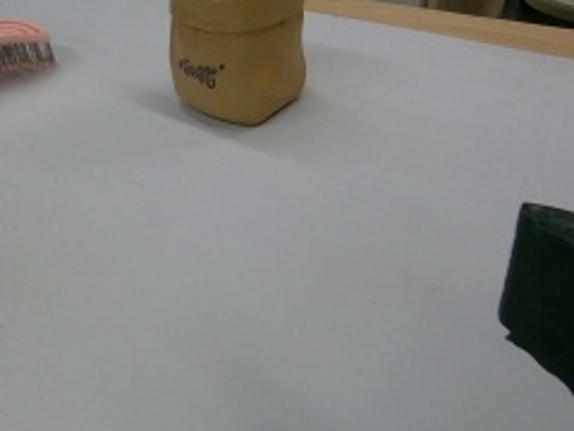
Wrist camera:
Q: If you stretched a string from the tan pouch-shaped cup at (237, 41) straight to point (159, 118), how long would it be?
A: Best guess: 3.1 inches.
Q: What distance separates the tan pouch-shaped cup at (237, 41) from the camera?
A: 10.7 inches from the camera.
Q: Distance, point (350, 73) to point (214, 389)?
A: Estimated: 9.6 inches.
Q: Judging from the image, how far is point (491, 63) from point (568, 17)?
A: roughly 63.7 inches
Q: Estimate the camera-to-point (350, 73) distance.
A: The camera is 14.0 inches from point (350, 73).
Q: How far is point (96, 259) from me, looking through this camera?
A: About 9.0 inches.
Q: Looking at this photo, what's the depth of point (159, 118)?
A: That's 12.7 inches.
